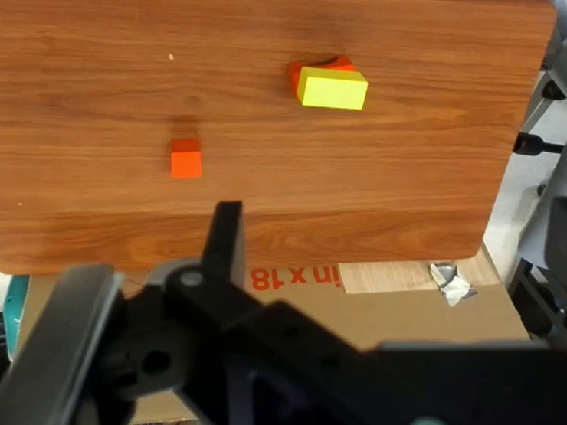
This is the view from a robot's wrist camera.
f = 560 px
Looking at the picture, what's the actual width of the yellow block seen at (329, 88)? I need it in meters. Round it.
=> ~0.04 meters.
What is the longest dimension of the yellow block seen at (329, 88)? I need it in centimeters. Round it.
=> ~7 centimeters.
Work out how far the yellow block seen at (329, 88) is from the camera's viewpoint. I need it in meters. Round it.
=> ~0.55 meters.
